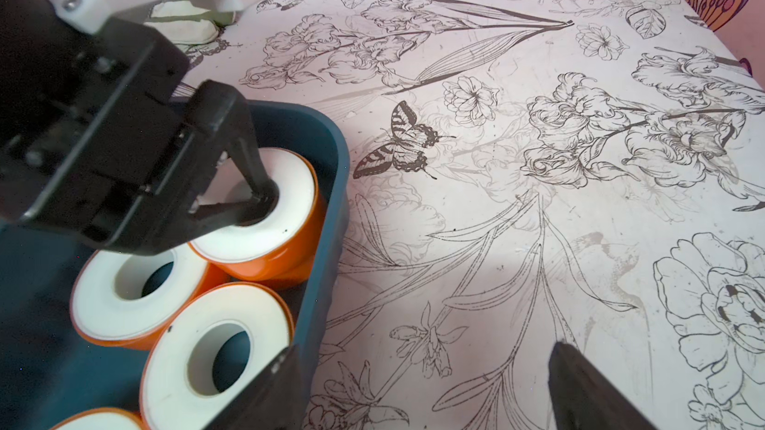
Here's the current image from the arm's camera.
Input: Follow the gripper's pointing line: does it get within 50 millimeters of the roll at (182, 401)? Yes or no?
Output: no
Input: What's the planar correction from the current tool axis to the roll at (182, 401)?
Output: 116 millimeters left, then 62 millimeters down
